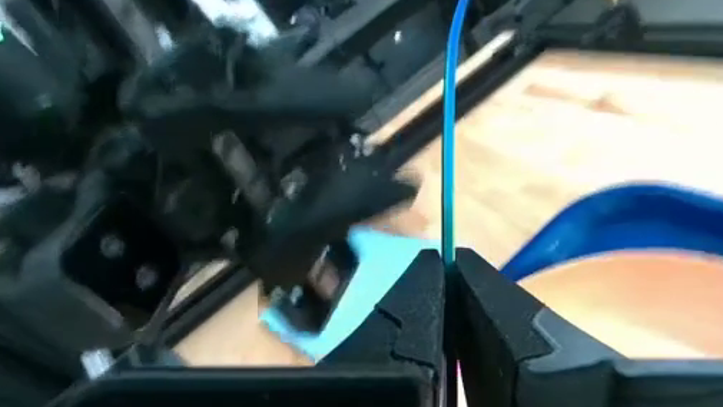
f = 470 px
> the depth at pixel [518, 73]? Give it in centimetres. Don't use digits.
sixty-seven centimetres
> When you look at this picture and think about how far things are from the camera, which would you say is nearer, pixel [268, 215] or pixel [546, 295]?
pixel [268, 215]
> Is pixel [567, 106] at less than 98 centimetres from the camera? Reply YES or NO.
YES
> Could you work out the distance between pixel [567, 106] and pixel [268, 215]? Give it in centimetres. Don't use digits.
forty-four centimetres
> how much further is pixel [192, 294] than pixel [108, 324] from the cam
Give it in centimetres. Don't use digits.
fifty-five centimetres
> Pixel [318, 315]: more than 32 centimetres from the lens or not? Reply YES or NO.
NO
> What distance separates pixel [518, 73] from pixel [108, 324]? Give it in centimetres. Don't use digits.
sixty-three centimetres
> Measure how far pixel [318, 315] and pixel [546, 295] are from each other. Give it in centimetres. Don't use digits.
seventeen centimetres
